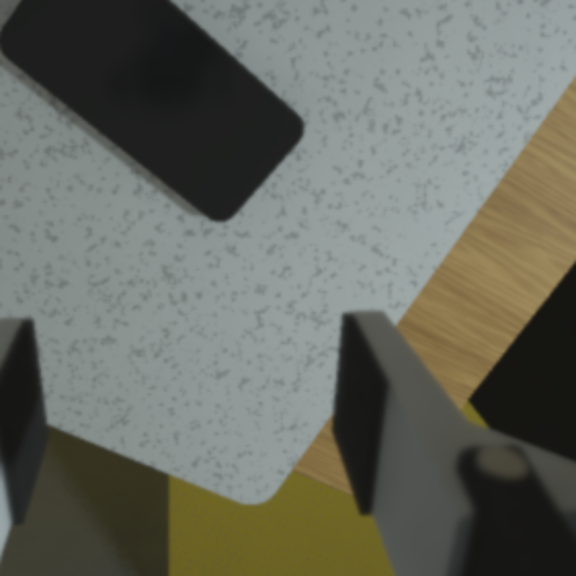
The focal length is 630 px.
The phone @ (x=148, y=76) and the spot at pixel (x=398, y=304) are 19 centimeters apart.
Between the phone @ (x=148, y=76) and the spot at pixel (x=173, y=507), the nearer to the camera turns out to be the phone @ (x=148, y=76).
Behind the spot at pixel (x=39, y=31), at a greater camera distance, sits the spot at pixel (x=249, y=349), by 10 centimeters.
Measured from the camera, the spot at pixel (x=261, y=175) is 33 centimeters away.
The actual distance between the spot at pixel (x=173, y=507) and the spot at pixel (x=249, y=349) is close to 112 centimeters.
In camera coordinates, the spot at pixel (x=121, y=310) has a depth of 35 centimeters.
The range from the camera to the spot at pixel (x=398, y=304) is 38 centimeters.
The spot at pixel (x=148, y=427) is at a depth of 38 centimeters.
